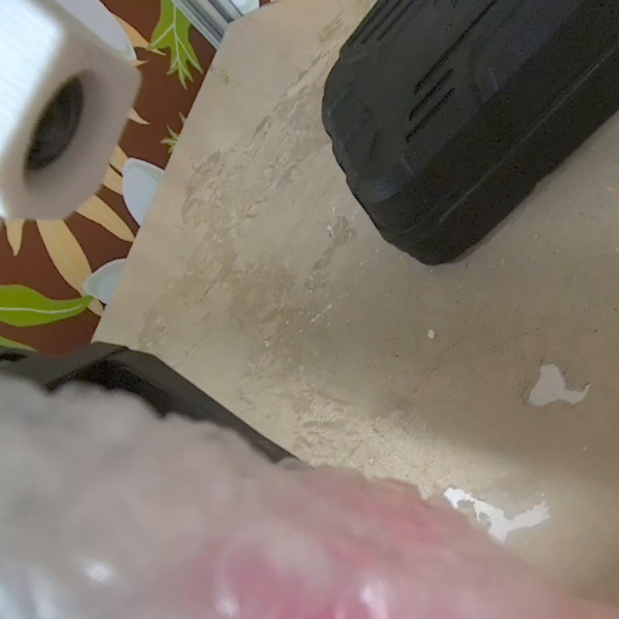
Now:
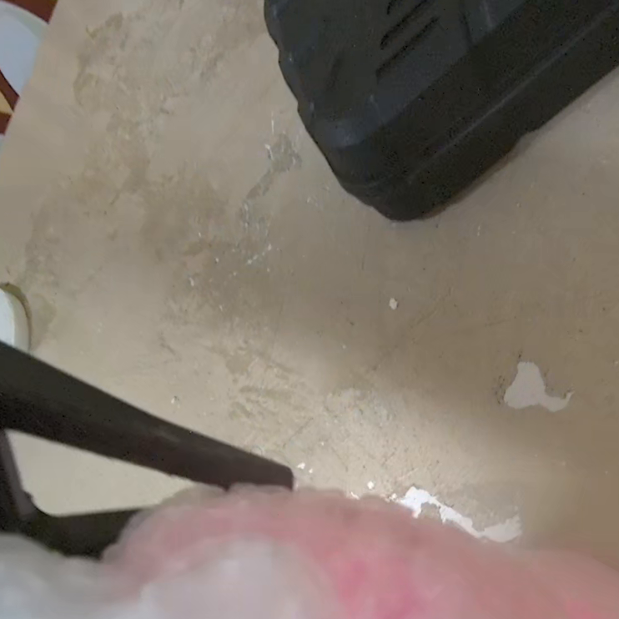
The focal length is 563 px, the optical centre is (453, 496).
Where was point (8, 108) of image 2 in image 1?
[131, 237]
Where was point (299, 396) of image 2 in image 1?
[351, 423]
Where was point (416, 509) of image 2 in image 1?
[454, 506]
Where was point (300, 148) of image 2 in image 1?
[355, 223]
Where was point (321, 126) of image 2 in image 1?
[363, 187]
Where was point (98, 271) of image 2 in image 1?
[193, 347]
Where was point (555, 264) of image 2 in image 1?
[569, 278]
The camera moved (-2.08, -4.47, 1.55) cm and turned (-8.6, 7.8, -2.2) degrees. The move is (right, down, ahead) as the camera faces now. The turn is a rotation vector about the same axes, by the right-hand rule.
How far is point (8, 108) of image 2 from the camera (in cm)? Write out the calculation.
Same point in image 1: (131, 237)
Lens distortion: small, but non-square pixels can throw off triangulation
Estimated depth: about 54.6 cm
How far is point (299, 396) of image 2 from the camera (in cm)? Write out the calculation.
Same point in image 1: (351, 423)
Lens distortion: small, but non-square pixels can throw off triangulation
Estimated depth: about 30.9 cm
